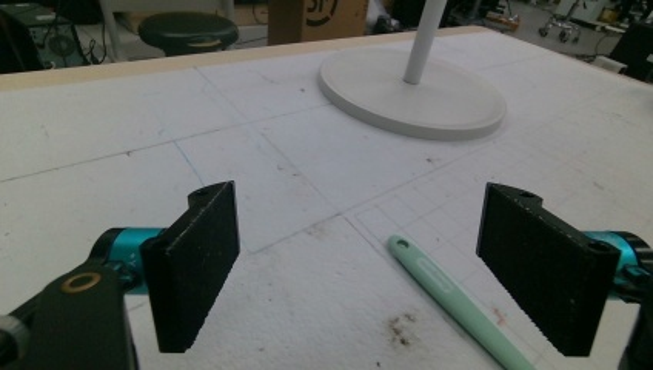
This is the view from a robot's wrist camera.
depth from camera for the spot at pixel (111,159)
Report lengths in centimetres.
23.3 cm
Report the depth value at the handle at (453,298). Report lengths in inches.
6.8 in
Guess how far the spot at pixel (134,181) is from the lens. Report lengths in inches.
8.6 in
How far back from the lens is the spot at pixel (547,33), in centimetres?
379.0 cm
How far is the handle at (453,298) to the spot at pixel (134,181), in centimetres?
20.7 cm
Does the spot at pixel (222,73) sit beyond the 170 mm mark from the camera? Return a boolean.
true
